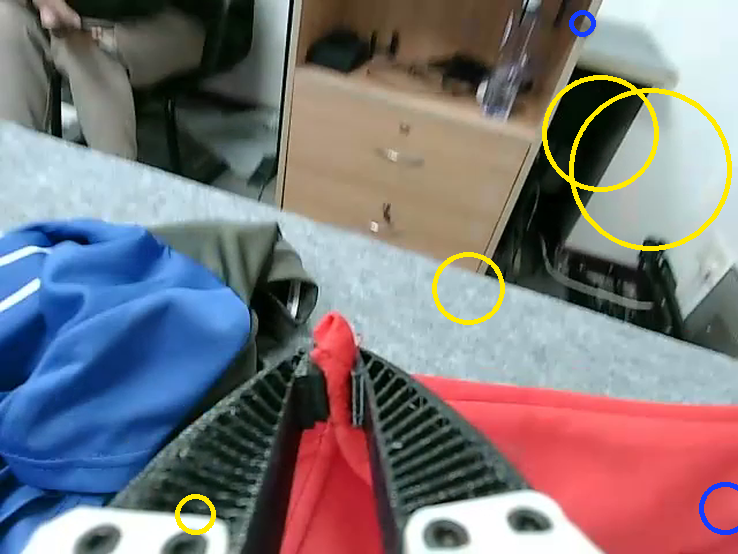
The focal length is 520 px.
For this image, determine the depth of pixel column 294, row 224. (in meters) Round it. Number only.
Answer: 0.48
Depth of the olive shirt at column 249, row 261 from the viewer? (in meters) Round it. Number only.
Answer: 0.36
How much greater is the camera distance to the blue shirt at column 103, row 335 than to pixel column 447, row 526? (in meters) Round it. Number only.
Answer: 0.19
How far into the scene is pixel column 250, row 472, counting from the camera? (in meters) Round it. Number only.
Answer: 0.09
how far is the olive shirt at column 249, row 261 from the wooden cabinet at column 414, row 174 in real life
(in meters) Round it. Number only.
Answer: 0.75
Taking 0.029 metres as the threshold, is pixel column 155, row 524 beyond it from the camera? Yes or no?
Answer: yes
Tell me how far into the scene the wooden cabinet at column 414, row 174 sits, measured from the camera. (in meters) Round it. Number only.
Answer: 1.06
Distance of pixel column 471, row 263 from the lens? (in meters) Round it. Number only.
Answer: 1.14
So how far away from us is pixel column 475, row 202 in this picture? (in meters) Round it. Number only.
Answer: 1.06
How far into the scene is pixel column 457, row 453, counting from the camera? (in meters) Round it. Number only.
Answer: 0.09
